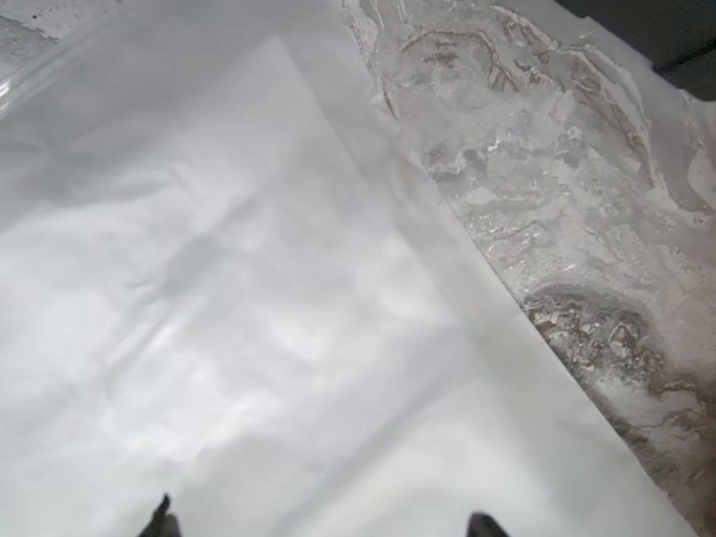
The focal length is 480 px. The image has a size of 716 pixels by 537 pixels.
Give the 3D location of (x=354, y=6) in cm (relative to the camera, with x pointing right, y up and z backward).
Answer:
(-0.3, 11.7, -22.9)

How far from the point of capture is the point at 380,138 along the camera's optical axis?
0.757 ft

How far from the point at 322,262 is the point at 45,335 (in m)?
0.121

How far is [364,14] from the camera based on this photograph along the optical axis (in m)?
0.230

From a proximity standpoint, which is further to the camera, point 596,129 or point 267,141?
point 596,129

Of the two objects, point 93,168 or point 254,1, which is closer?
point 93,168

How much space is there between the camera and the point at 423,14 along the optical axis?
23.9 centimetres

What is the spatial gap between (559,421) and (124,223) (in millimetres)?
233

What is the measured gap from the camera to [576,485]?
25.8cm

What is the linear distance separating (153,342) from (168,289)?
22mm

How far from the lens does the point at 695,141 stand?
0.932 feet

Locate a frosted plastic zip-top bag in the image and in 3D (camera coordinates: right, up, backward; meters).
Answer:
[171, 278], at (-0.082, -0.004, -0.201)

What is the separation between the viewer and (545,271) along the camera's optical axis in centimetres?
25.5

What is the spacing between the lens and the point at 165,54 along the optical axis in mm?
204

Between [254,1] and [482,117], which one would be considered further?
[482,117]

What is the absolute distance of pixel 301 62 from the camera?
0.724 ft

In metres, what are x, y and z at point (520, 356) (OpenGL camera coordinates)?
(0.082, -0.042, -0.250)

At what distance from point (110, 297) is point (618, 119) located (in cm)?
27.1
